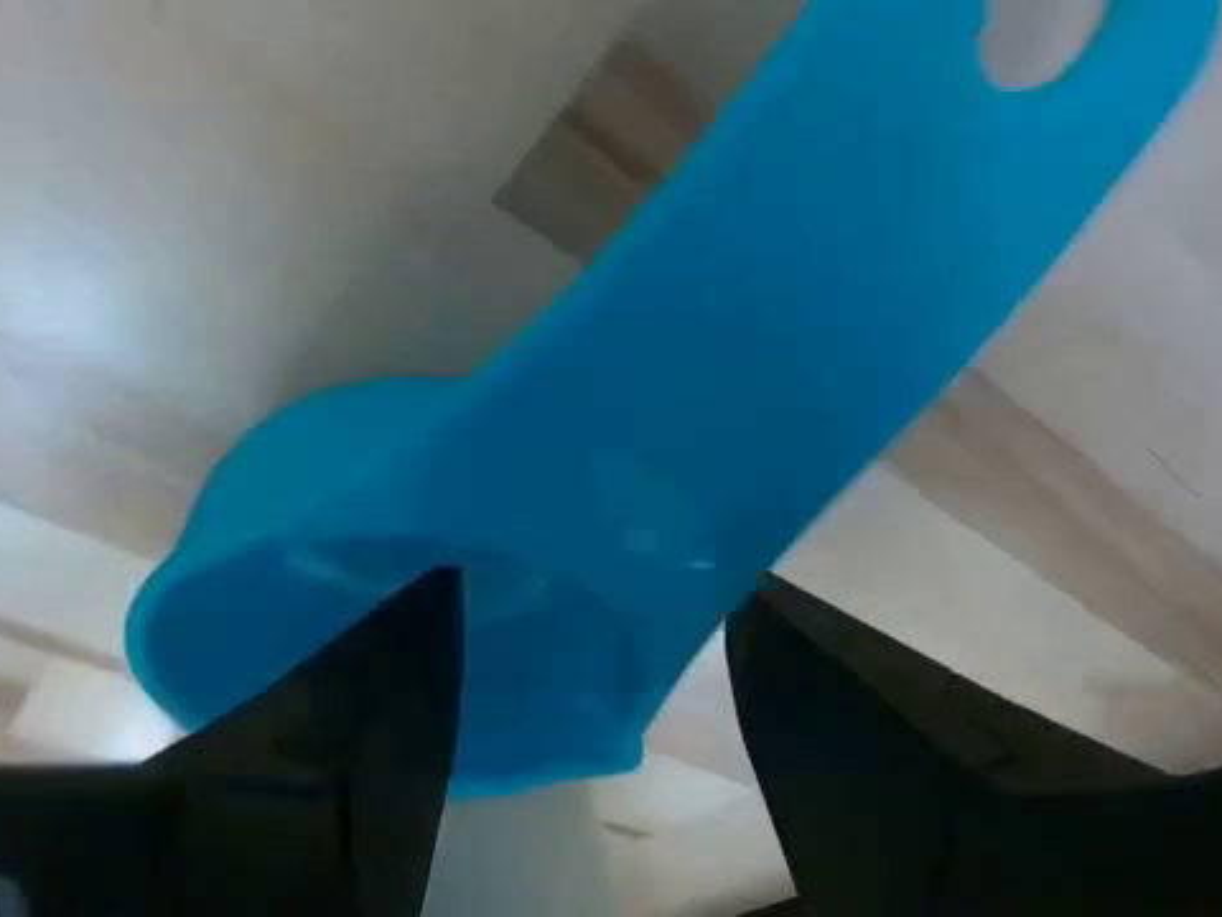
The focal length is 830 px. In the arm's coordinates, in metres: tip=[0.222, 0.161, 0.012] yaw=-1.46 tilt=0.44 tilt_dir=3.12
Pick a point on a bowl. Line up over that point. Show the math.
Bowl: pixel (538, 599)
Where the gripper would land: (602, 606)
Error right in the picture ≈ -0.008 m
Error up in the picture ≈ 0.002 m
Picture right, in the arm's axes = (cos(yaw), sin(yaw)) = (cos(-1.46), sin(-1.46)) = (0.111, -0.994)
Picture up, in the arm's axes = (-sin(yaw), cos(yaw)) = (0.994, 0.111)
Move = error right × picture right + error up × picture up = -0.008 × (0.111, -0.994) + 0.002 × (0.994, 0.111) = (0.001, 0.008) m
Target = tip + move = (0.222, 0.161) + (0.001, 0.008) = (0.223, 0.169) m
Length of the move = √(0.001² + 0.008²) = 0.008 m
Lined up to begin with (within 0.02 m)? 0.008 < 0.02, so yes
